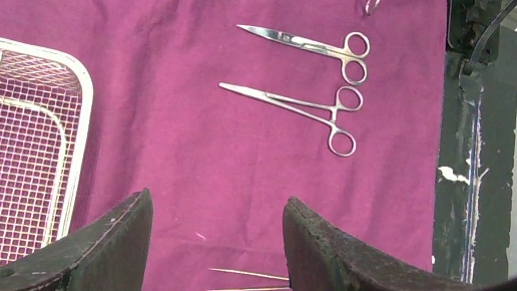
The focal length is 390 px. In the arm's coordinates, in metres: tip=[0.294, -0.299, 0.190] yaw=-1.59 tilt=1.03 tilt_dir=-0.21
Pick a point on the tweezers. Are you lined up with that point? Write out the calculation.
Tweezers: at (230, 271)
Spot straight below the gripper: (153, 207)
Offset right in the picture ≈ 0.064 m
Offset up in the picture ≈ -0.052 m
Picture right, in the arm's axes = (cos(yaw), sin(yaw)) = (cos(-1.59), sin(-1.59)) = (-0.019, -1.000)
Picture up, in the arm's axes = (-sin(yaw), cos(yaw)) = (1.000, -0.019)
Move = offset right · picture right + offset up · picture up = 0.064 · (-0.019, -1.000) + (-0.052) · (1.000, -0.019) = (-0.053, -0.063) m
Goal = tip + move = (0.294, -0.299) + (-0.053, -0.063) = (0.241, -0.362) m
Distance to move = √((-0.053)² + (-0.063)²) = 0.082 m
Lined up (within 0.02 m)? 0.082 ≥ 0.02, so no
